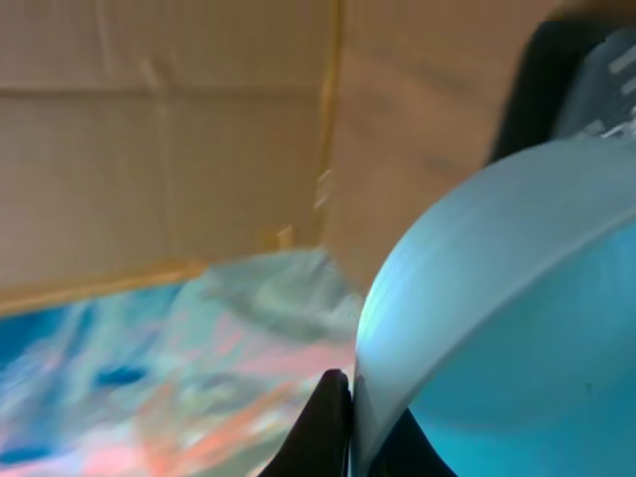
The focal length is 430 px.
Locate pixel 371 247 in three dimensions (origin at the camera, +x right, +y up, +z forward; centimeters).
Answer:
(5.8, -0.9, 45.9)

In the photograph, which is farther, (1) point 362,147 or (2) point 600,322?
(1) point 362,147

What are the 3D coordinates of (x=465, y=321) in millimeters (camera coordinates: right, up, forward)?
(22, -12, 62)

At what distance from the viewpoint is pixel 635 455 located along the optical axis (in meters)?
0.11

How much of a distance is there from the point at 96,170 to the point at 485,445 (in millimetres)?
420

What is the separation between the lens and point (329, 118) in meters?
0.49

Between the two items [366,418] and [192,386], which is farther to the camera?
[192,386]

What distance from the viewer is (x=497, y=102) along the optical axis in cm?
27.5

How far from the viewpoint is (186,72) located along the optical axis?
414 mm

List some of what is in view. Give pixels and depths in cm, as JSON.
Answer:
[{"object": "light-blue cup", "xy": [563, 290], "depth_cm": 11.3}]

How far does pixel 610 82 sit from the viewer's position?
0.20 meters

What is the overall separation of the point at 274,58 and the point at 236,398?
1.728 ft

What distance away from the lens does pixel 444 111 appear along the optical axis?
12.74 inches

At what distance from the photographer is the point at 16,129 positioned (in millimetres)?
385

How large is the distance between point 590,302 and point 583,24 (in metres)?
0.14

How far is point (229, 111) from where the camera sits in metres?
0.45

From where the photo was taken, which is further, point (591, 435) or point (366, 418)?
point (591, 435)

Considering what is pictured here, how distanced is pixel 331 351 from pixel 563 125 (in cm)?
60.0
